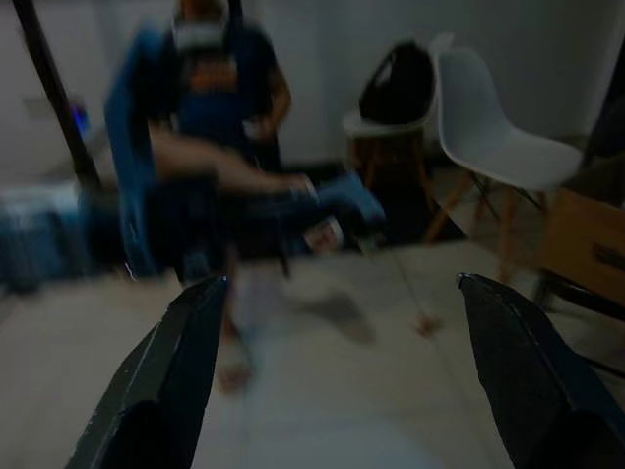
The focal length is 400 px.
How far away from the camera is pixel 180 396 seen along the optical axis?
0.249 feet

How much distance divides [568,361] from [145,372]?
0.076 meters

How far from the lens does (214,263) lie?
0.222 m

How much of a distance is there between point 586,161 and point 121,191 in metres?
1.092

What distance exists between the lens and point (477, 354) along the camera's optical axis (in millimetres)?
102

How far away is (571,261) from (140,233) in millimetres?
931

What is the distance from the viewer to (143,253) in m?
0.208

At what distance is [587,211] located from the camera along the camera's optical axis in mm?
828

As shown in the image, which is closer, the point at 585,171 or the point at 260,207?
the point at 260,207

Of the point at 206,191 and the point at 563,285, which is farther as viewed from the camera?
the point at 563,285

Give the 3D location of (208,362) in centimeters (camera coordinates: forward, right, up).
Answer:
(9.3, -2.4, -2.9)

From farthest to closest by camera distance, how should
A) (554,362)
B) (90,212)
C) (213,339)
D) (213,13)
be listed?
(213,13), (90,212), (213,339), (554,362)

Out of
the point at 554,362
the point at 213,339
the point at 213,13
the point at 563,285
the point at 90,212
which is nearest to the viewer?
the point at 554,362

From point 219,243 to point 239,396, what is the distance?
0.963 metres

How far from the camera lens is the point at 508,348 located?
8.4 cm

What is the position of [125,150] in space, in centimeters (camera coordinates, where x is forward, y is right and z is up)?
(19.9, -9.3, 4.2)

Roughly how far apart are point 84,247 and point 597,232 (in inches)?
37.04

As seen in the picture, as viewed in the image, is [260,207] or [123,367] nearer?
[123,367]

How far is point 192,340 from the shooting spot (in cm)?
8.3

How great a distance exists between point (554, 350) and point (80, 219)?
0.197 metres

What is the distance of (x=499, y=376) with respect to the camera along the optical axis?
88 mm

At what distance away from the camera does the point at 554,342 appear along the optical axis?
0.252 feet

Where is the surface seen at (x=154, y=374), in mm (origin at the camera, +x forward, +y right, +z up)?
(71, -28, -25)
